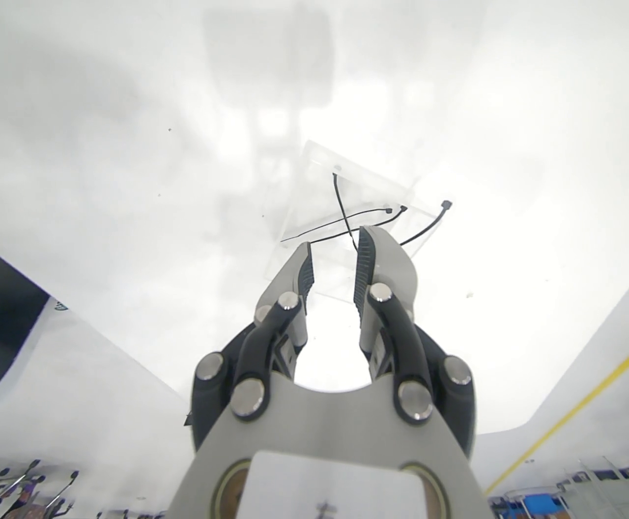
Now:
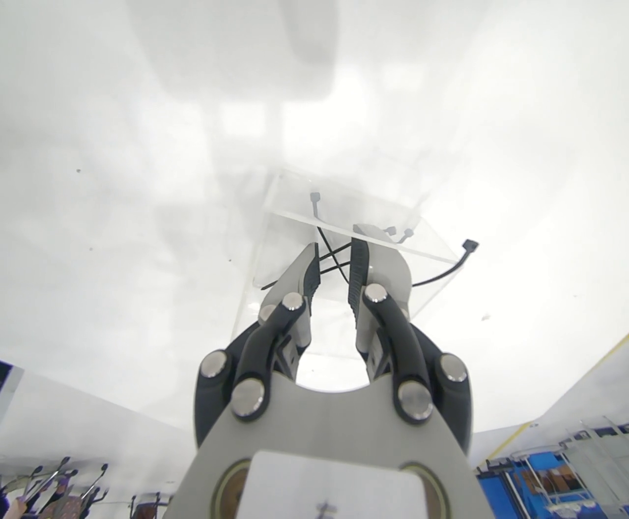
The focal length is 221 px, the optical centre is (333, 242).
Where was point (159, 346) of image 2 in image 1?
[189, 297]
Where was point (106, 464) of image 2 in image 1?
[77, 471]
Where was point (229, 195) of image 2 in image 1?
[273, 164]
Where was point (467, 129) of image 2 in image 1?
[448, 128]
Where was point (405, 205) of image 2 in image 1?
[402, 183]
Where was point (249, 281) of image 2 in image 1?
[274, 240]
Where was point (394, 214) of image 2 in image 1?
[394, 190]
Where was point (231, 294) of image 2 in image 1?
[258, 251]
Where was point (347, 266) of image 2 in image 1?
[356, 232]
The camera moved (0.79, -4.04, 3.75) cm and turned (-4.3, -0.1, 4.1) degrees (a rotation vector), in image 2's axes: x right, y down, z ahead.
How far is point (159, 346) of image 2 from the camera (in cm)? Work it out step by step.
Same point in image 1: (189, 297)
Lens distortion: small
Without the rotation = (189, 297) rotated by (4.3, 0.1, -4.1) degrees = (196, 290)
Parallax in y = 290 - 346 = -56 px
Pixels from centre = 290 - 242 = 48 px
Depth = (focal length * move down - pixels from centre * move ahead) / parallax = (221 * (-4.04) - 48 * 3.75) / (-56) = (-892.84 - 180) / (-56) = -1072.84 / (-56) = 19.2 cm
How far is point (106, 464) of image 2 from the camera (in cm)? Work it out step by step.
Same point in image 1: (77, 471)
Lens distortion: too large to triangulate
Depth by eye: about 255.8 cm
